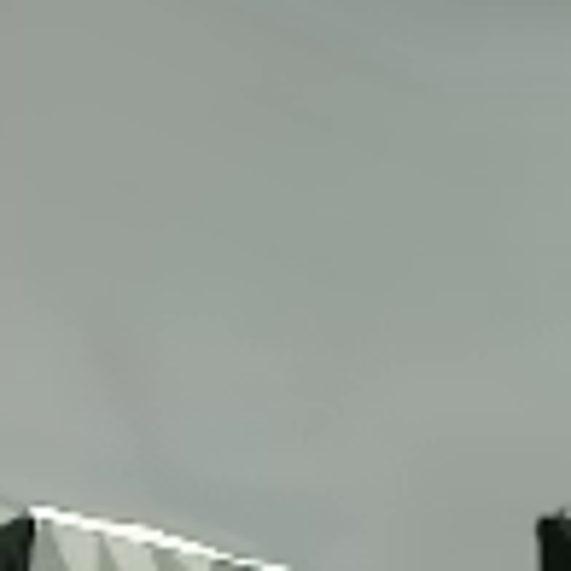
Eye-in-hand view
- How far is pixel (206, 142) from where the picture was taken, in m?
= 0.271
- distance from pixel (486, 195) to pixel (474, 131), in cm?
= 1.2
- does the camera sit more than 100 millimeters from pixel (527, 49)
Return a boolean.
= True
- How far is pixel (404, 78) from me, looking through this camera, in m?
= 0.242
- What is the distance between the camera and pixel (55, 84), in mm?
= 288
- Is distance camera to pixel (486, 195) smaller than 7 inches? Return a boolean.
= False
